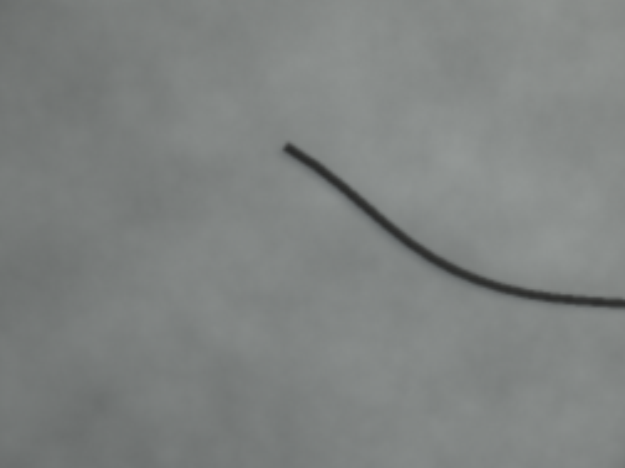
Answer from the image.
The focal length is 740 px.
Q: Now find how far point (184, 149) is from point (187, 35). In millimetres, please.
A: Around 51 mm, point to point.
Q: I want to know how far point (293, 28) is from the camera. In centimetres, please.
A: The camera is 33.6 cm from point (293, 28).
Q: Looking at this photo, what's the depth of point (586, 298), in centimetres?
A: The depth is 33.4 cm.
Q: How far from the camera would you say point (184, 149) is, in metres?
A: Looks like 0.353 m.
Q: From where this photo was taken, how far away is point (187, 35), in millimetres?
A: Roughly 344 mm.
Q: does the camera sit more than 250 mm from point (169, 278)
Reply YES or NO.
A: YES
